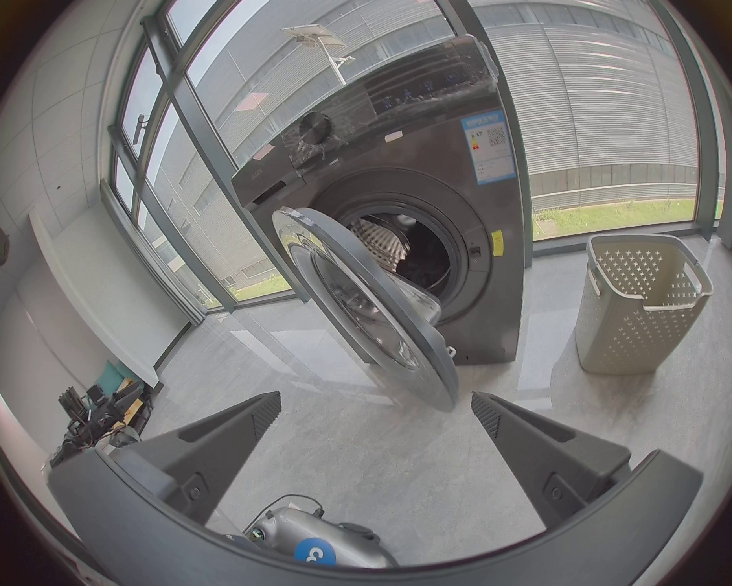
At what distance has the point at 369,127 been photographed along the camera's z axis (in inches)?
10.65

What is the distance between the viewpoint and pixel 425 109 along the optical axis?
0.230 m

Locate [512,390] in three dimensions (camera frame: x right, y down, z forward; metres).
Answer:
(0.459, 0.309, 0.517)

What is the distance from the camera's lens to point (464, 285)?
1.450 ft

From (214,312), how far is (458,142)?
3632mm

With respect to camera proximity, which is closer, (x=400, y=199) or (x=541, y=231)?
(x=400, y=199)

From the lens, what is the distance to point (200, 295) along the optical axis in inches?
107.27

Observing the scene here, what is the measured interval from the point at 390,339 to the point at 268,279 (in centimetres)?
165.6

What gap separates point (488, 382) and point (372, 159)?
709mm

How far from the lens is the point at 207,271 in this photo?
80.76 inches

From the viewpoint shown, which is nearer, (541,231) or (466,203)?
(466,203)

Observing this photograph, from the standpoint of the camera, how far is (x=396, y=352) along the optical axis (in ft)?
1.559

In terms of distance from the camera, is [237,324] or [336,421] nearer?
[336,421]

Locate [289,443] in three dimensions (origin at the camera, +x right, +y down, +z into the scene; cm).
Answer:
(-32.4, 63.2, 71.3)

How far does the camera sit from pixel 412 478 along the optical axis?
46.3cm

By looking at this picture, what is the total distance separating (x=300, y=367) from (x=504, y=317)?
0.989 meters

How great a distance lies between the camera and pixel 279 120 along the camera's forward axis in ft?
2.735
